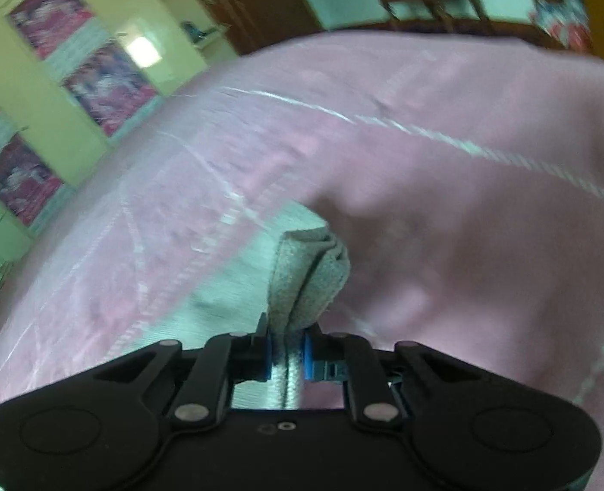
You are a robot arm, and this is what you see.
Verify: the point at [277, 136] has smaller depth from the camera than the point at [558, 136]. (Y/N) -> N.
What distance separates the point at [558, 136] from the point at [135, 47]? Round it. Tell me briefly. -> About 74 inches apart.
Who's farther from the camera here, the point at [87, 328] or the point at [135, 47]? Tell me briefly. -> The point at [135, 47], I'd say.
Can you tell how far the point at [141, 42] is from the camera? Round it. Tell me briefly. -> Roughly 52 inches.
